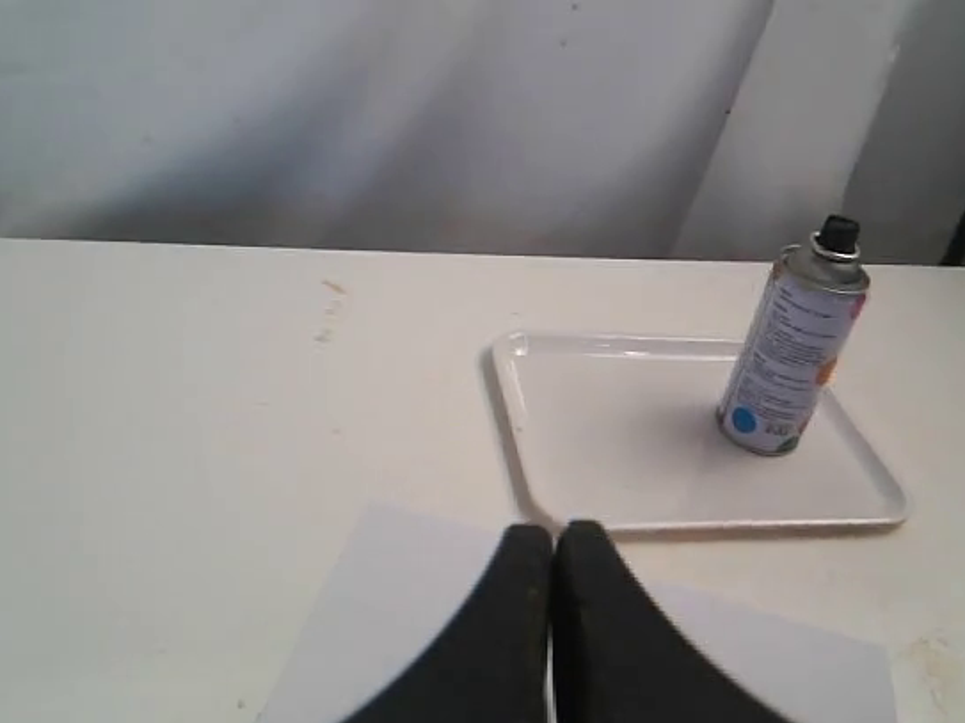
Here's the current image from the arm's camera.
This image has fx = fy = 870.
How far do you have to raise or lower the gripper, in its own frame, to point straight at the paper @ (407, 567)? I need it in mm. down: 183
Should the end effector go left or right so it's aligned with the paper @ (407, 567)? left
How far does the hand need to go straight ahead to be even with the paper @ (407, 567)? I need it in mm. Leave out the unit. 304
